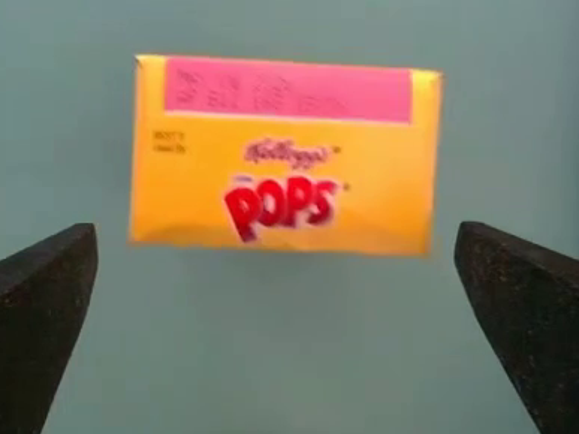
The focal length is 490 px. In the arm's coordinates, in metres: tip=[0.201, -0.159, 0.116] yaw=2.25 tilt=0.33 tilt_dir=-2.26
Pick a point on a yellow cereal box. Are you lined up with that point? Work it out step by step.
Yellow cereal box: at (283, 154)
Going straight down, the gripper lands at: (291, 249)
Gap right in the image ≈ -0.002 m
Gap up in the image ≈ 0.022 m
Image right, in the arm's axes = (cos(yaw), sin(yaw)) = (cos(2.25), sin(2.25)) = (-0.628, 0.778)
Image up, in the arm's axes = (-sin(yaw), cos(yaw)) = (-0.778, -0.628)
Move = gap right × image right + gap up × image up = -0.002 × (-0.628, 0.778) + 0.022 × (-0.778, -0.628) = (-0.016, -0.015) m
New position = tip + move = (0.201, -0.159) + (-0.016, -0.015) = (0.185, -0.174) m
Distance to move = √((-0.016)² + (-0.015)²) = 0.022 m
Lined up (within 0.02 m)? 0.022 ≥ 0.02, so no
